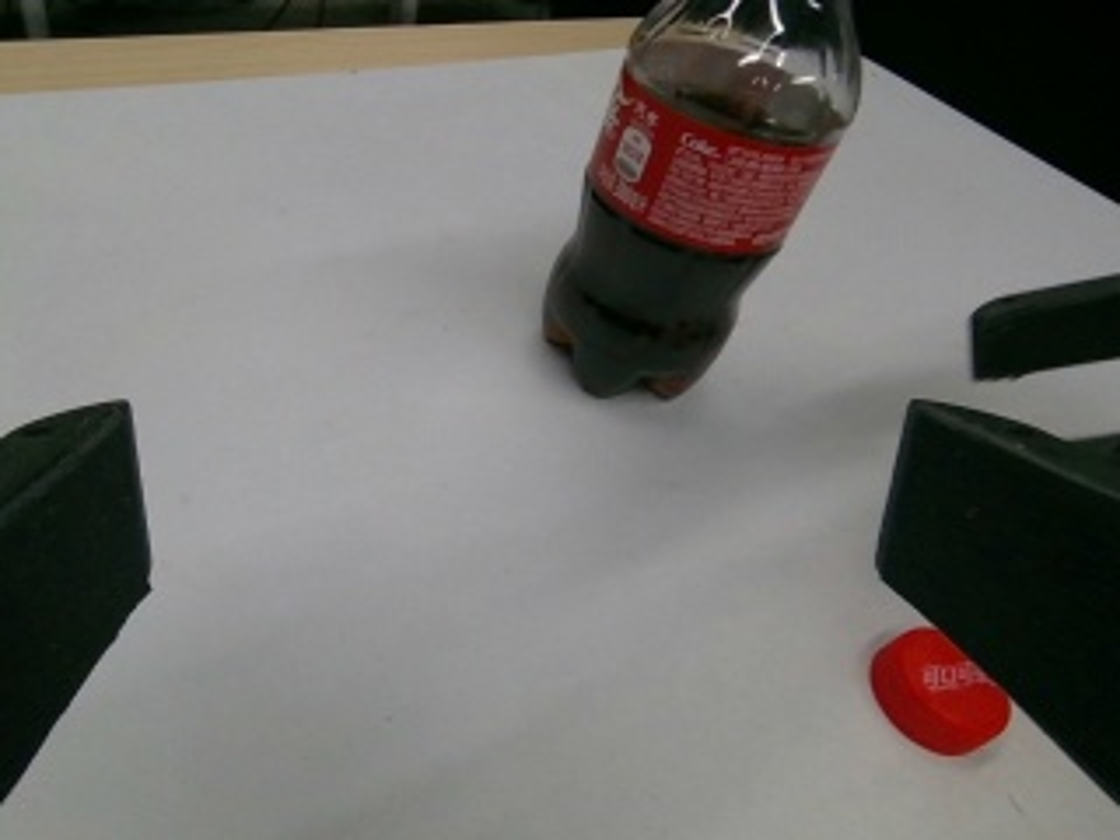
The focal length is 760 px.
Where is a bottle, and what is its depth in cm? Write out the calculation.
Pixel: (673, 225)
Endpoints: (594, 155), (793, 222)
Apparent size = √((793 − 594)² + (222 − 155)²) = 210 px
Physical size ≈ 6.0 cm
Depth = focal length × physical size / apparent size = 760 × 6.0 / 210 = 21.7 cm
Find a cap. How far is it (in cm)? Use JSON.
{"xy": [939, 691], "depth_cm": 19.3}
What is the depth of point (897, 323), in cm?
32.3
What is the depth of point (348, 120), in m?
0.350
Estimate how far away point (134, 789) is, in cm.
15.3
